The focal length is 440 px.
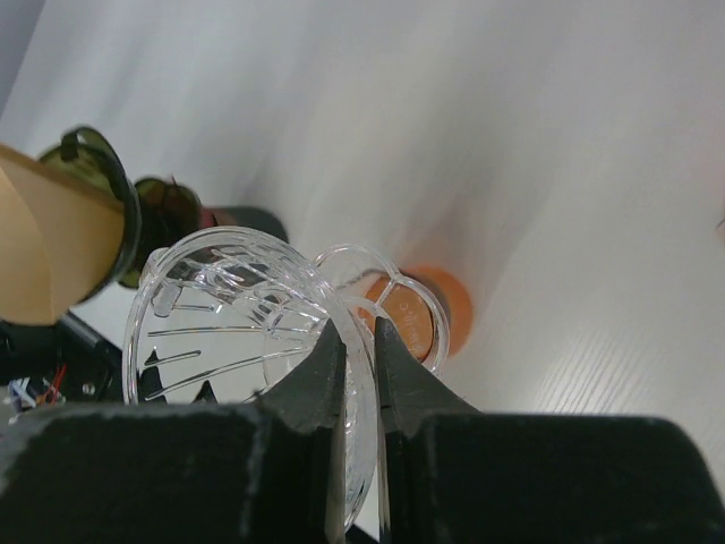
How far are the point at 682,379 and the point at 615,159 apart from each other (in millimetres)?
179

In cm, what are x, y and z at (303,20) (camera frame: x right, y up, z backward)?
(-6.7, 26.4, -45.7)

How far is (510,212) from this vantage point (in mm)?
382

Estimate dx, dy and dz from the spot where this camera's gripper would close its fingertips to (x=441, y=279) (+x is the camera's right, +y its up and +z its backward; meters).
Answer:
(0.066, 0.013, -0.244)

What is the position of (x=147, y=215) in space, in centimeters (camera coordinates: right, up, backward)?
(-15.5, 4.1, -31.1)

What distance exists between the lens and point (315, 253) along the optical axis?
44.3cm

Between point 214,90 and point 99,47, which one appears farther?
point 99,47

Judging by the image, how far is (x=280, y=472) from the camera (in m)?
0.04

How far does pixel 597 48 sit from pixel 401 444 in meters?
0.42

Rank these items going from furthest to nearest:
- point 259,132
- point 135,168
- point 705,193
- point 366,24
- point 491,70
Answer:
point 135,168 > point 259,132 > point 366,24 > point 491,70 > point 705,193

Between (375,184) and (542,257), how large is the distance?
166 mm

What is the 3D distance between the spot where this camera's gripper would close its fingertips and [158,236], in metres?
0.23

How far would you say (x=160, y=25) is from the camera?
0.52 m

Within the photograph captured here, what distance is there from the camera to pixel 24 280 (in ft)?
0.72

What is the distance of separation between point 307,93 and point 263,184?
0.10m

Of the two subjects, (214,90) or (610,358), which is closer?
(610,358)

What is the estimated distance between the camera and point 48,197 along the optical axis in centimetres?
22.8

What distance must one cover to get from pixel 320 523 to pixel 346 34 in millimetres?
470

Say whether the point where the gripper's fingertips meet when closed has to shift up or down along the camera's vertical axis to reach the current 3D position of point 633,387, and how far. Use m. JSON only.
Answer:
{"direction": "down", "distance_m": 0.072}

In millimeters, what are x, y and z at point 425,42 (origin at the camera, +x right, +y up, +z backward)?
(54, 218, -413)

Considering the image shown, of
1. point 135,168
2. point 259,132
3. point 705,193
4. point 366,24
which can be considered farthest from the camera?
point 135,168

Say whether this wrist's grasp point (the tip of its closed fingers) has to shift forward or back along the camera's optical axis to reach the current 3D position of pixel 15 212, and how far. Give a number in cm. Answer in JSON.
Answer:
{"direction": "forward", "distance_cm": 6.4}

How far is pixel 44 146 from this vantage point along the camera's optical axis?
58.1 centimetres

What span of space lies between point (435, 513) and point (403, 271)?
14.98 inches

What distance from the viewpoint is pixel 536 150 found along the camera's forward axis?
377mm

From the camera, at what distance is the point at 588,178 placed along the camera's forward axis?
362 mm

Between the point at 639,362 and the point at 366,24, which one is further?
the point at 366,24
